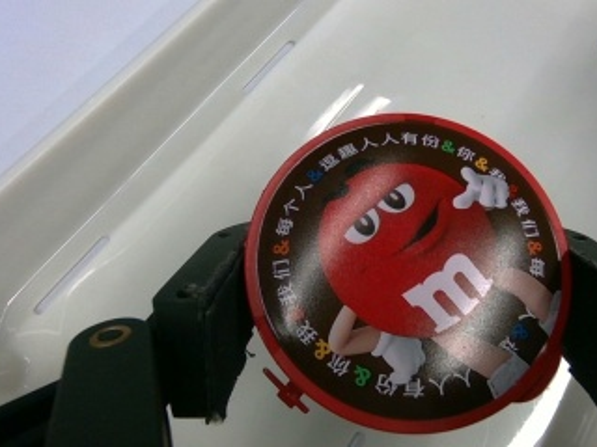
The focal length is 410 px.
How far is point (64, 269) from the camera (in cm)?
15.4
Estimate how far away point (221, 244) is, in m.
0.083
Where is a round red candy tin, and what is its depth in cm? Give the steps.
Pixel: (407, 265)
Opposite edges: (247, 272), (568, 272)
Size in pixels = 568 - 247 = 321 px
Real size ≈ 5.8 cm
Depth = focal length × real size / size in pixels = 410 × 5.8 / 321 = 7.4 cm
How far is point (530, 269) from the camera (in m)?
0.074
